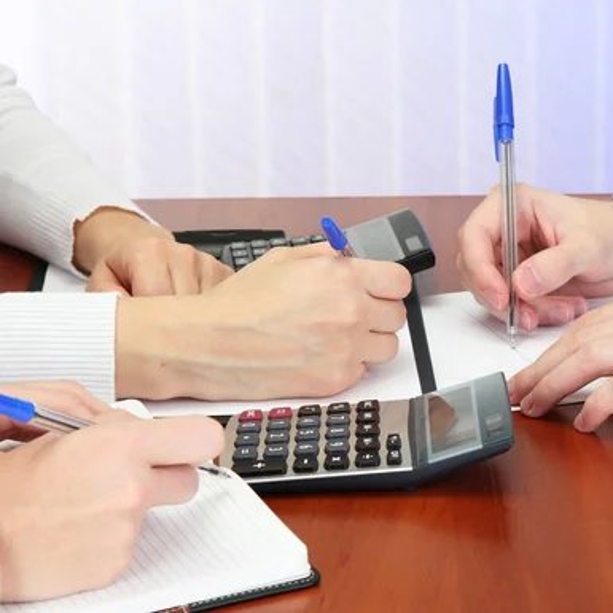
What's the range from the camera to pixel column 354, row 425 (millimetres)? About 953 mm
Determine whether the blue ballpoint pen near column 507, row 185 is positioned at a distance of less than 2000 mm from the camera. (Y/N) Y
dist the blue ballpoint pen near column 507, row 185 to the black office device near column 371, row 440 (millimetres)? About 244 mm
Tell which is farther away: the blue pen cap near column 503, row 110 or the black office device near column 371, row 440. The blue pen cap
